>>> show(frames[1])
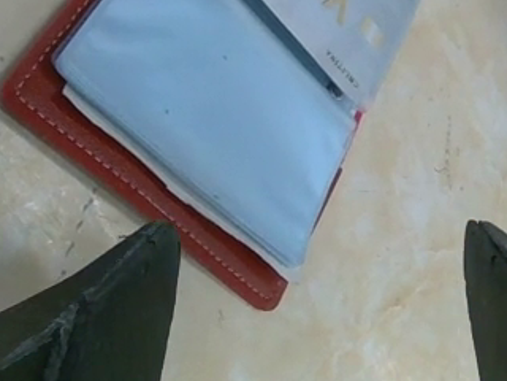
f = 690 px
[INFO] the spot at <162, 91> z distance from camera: 190 mm
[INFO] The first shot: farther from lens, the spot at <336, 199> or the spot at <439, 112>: the spot at <439, 112>
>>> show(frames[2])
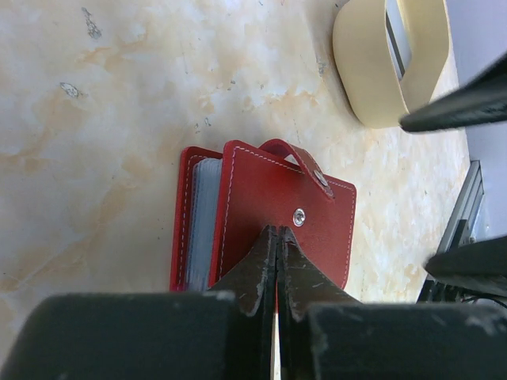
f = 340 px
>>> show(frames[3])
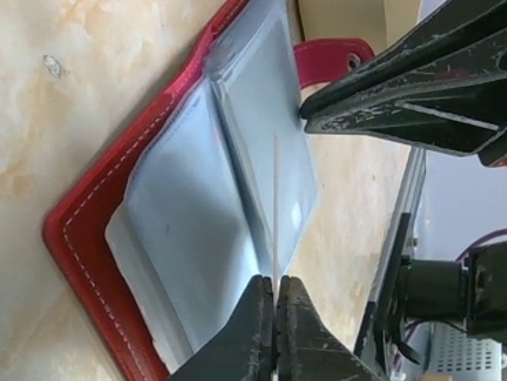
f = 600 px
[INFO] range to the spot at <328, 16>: 280 mm
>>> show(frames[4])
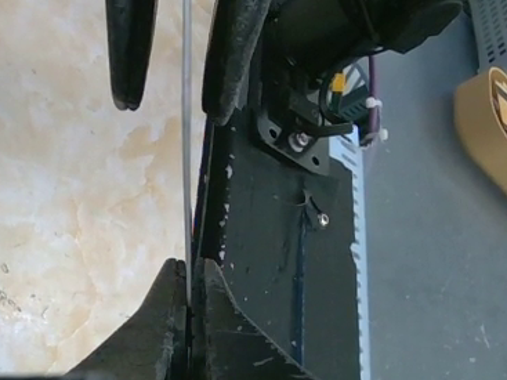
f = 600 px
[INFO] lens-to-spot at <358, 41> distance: 389 mm
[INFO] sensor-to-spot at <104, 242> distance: 274 mm
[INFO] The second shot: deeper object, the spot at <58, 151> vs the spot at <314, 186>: the spot at <314, 186>
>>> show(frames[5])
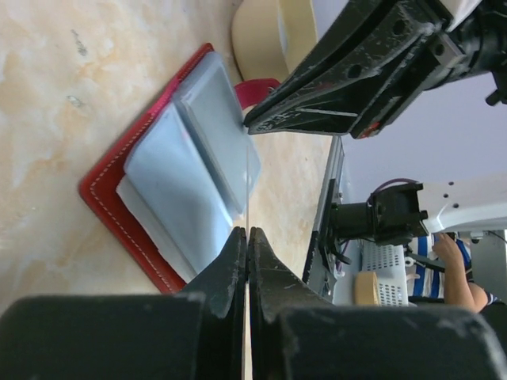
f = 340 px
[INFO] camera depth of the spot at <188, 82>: 199 mm
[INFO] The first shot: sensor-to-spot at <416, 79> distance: 280 mm
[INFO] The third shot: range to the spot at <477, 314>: 531 mm
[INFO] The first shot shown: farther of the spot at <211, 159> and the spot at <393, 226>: the spot at <393, 226>
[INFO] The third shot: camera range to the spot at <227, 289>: 196 mm
